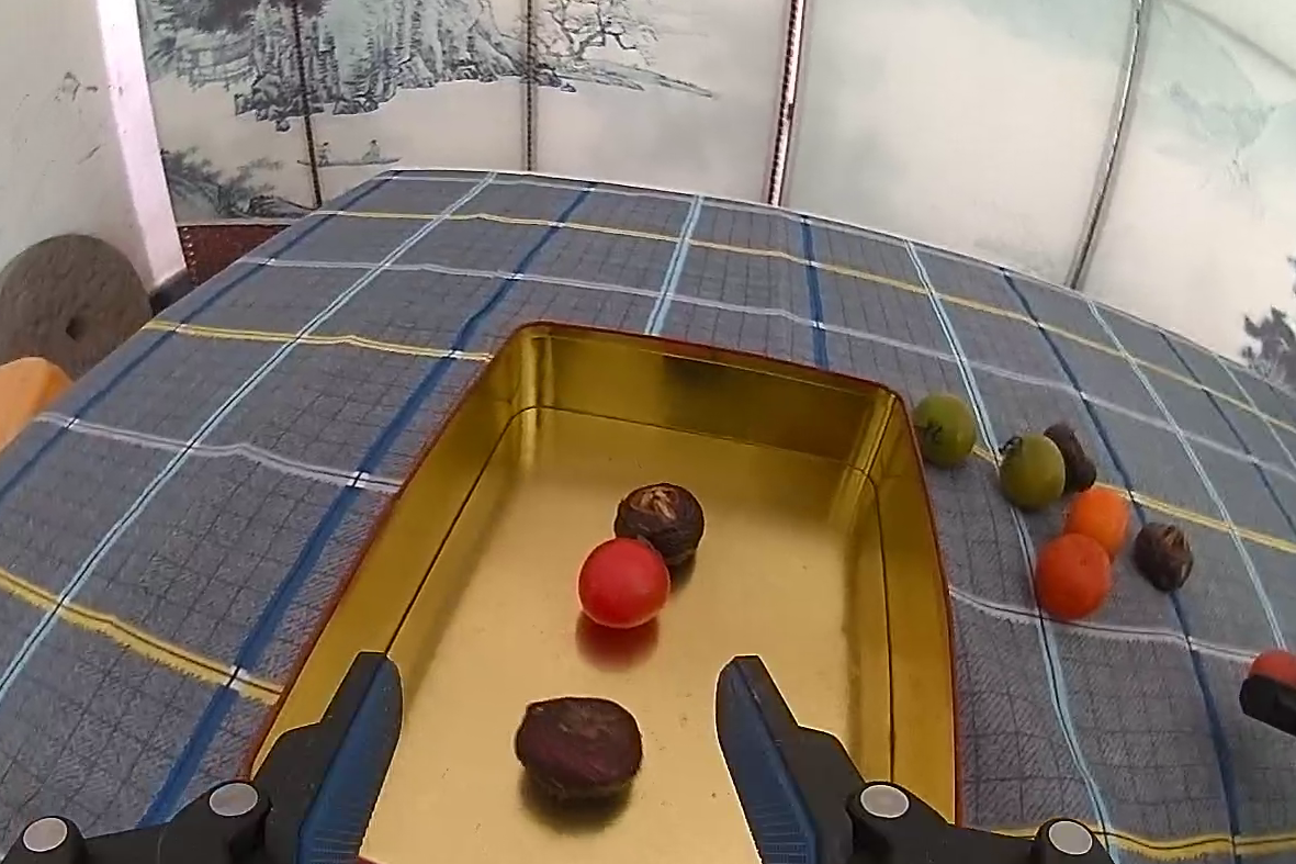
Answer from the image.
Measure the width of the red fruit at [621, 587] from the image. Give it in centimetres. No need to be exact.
Something like 3cm.
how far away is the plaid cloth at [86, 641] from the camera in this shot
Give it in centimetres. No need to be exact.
Estimated at 22cm.
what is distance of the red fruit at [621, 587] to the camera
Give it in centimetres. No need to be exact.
About 22cm.
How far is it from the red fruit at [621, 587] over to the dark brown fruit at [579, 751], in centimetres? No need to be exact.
Close to 6cm.
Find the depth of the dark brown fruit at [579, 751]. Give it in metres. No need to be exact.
Close to 0.17m.
